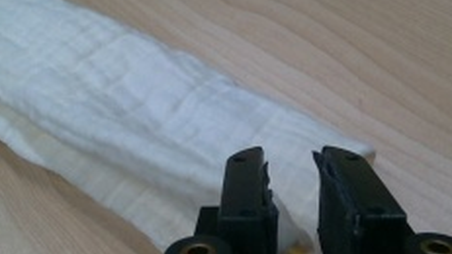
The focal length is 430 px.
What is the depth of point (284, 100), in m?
0.190
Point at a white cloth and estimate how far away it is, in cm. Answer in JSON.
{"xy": [110, 108], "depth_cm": 17.6}
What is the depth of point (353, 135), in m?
0.177
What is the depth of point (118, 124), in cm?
17.0
